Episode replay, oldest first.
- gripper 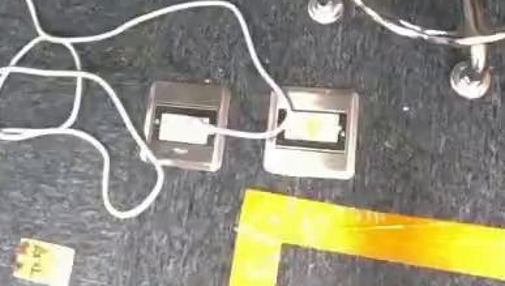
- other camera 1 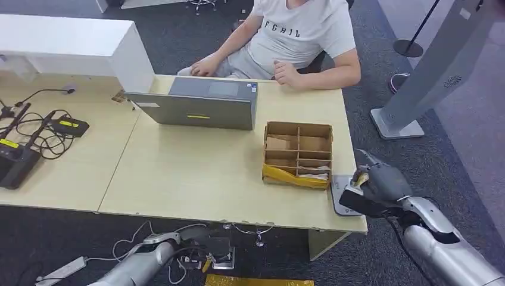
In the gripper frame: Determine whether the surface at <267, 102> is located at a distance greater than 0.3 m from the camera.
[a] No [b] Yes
b
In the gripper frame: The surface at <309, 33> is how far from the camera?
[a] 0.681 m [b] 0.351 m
a
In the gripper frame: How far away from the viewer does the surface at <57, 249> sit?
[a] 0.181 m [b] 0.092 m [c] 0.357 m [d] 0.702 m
d
